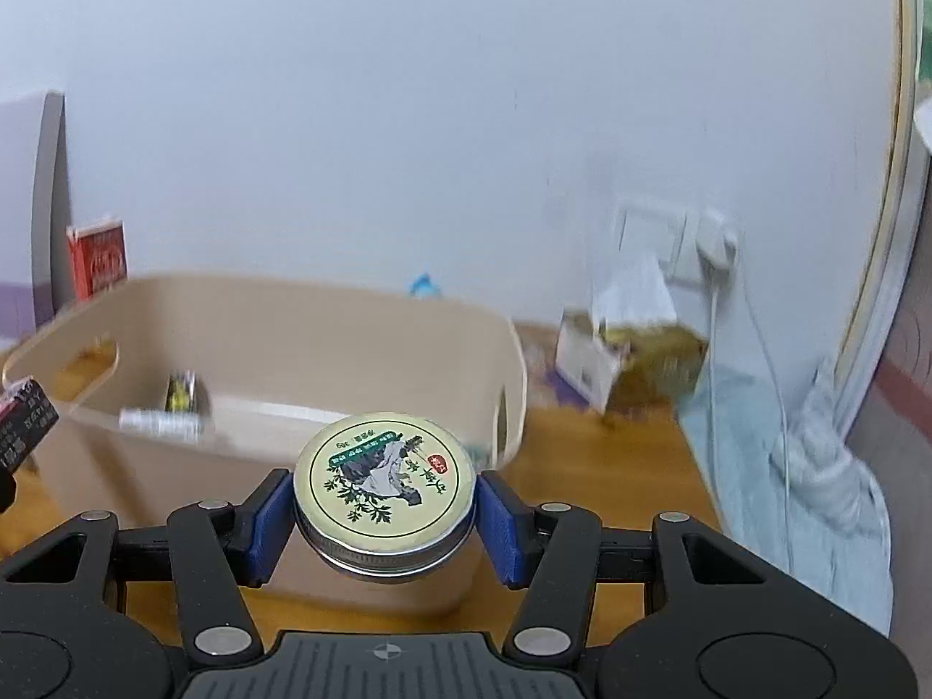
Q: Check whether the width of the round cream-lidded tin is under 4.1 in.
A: yes
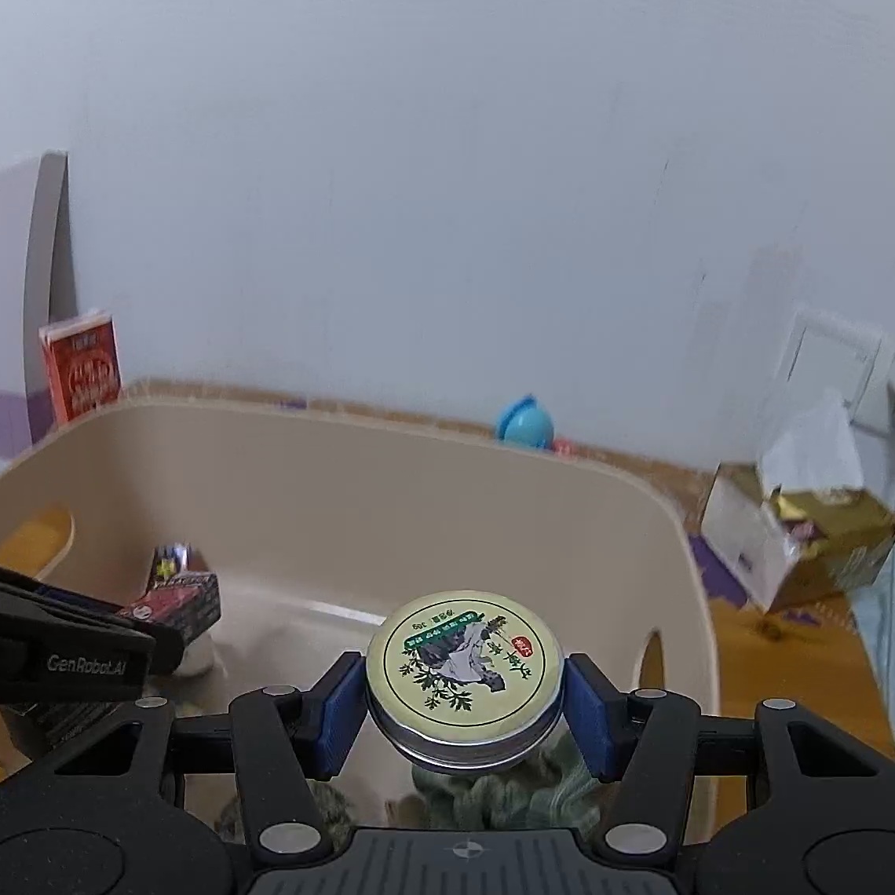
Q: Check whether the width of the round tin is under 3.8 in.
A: yes
